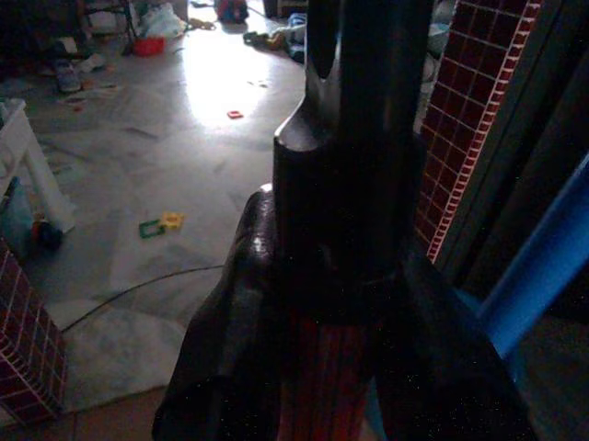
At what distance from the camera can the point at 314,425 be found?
85 mm

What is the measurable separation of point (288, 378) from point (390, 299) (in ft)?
0.101

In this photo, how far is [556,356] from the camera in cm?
91.1

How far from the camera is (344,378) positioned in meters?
0.074

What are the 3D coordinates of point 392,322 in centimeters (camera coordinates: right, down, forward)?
(1.6, 1.8, 6.4)

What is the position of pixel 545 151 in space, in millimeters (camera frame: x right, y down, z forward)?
(504, -141, 756)

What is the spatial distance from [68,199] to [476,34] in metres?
1.293

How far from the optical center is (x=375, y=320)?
0.065m

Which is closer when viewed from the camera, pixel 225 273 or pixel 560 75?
pixel 225 273

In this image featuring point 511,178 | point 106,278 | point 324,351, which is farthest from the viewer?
point 106,278

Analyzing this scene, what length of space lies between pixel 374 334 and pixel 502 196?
0.910m

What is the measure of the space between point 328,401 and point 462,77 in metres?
0.818

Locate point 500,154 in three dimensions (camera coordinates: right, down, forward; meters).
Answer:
(0.429, -0.139, 0.789)

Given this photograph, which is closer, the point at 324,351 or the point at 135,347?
the point at 324,351

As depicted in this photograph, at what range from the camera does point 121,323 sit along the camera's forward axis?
923 millimetres

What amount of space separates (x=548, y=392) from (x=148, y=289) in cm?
100.7

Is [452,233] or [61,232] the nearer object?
[452,233]

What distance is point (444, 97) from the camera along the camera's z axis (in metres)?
0.805

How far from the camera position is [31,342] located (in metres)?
0.697

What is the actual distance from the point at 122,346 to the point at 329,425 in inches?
36.91

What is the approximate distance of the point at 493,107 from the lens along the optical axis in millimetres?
711

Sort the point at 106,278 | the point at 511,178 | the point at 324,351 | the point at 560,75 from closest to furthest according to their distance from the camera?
the point at 324,351 < the point at 560,75 < the point at 511,178 < the point at 106,278

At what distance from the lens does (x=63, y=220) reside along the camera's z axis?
1.119 m
